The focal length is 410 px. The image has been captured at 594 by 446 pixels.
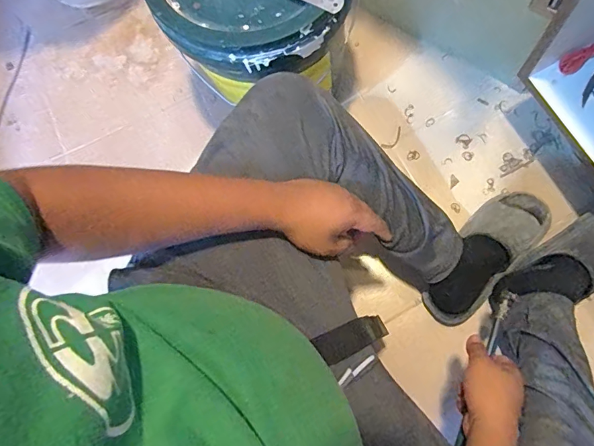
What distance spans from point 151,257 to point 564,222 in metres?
0.70

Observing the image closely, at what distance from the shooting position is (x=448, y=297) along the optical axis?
27.81 inches

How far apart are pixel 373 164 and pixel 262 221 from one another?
0.21 m

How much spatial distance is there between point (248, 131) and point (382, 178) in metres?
0.21

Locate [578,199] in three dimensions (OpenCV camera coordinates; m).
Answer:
(0.542, -0.044, 0.729)

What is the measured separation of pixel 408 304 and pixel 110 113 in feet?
2.48

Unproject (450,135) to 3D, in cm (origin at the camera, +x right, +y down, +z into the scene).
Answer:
(32.3, -18.4, 81.4)

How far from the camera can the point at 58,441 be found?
0.20 meters

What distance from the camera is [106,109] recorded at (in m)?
0.96

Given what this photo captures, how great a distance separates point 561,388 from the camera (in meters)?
0.53

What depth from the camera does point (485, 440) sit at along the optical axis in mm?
423

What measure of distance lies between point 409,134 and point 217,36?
1.439 feet

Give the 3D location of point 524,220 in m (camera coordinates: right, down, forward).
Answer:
(0.403, -0.004, 0.686)

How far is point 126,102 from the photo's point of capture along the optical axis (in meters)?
0.95

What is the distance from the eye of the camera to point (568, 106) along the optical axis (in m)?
0.62

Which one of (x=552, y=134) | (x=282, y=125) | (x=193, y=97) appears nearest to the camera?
(x=282, y=125)

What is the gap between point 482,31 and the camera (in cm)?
81.5

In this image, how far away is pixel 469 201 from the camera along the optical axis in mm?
780

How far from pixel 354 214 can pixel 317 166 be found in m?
0.12

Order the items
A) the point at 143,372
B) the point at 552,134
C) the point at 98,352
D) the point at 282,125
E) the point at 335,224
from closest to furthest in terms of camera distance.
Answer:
the point at 98,352, the point at 143,372, the point at 335,224, the point at 282,125, the point at 552,134

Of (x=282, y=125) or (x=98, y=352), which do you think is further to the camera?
(x=282, y=125)

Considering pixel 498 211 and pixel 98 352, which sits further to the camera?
pixel 498 211

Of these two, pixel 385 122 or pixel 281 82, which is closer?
pixel 281 82
